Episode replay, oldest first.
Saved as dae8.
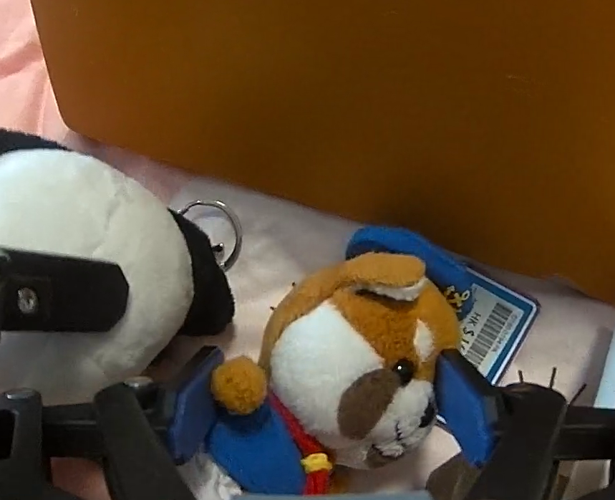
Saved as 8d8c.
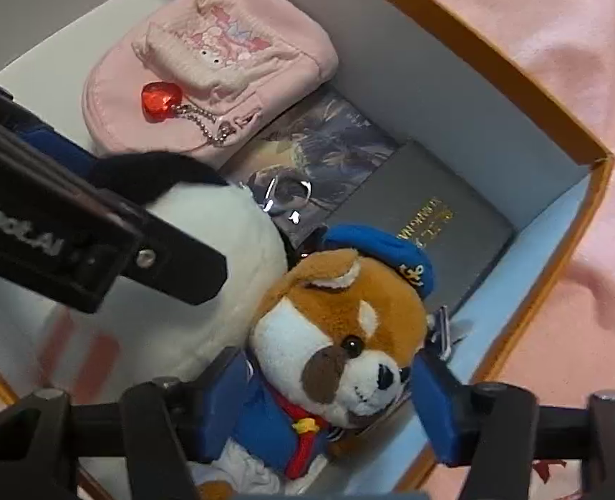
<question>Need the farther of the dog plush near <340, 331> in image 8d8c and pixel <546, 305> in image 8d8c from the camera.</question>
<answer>pixel <546, 305> in image 8d8c</answer>
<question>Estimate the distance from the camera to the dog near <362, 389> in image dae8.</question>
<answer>approx. 5.0 inches</answer>
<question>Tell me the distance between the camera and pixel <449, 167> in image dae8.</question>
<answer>approx. 6.6 inches</answer>
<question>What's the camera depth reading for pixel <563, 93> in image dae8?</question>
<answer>approx. 5.2 inches</answer>
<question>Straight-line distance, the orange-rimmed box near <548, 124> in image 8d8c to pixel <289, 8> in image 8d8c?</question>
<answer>approx. 5.4 inches</answer>
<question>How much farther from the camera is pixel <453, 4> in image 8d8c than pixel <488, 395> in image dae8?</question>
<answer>7.3 inches</answer>
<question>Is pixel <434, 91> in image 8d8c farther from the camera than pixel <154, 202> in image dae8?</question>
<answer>yes</answer>
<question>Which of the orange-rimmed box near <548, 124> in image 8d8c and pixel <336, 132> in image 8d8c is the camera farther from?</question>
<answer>pixel <336, 132> in image 8d8c</answer>
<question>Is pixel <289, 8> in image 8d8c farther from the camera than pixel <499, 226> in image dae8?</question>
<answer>yes</answer>
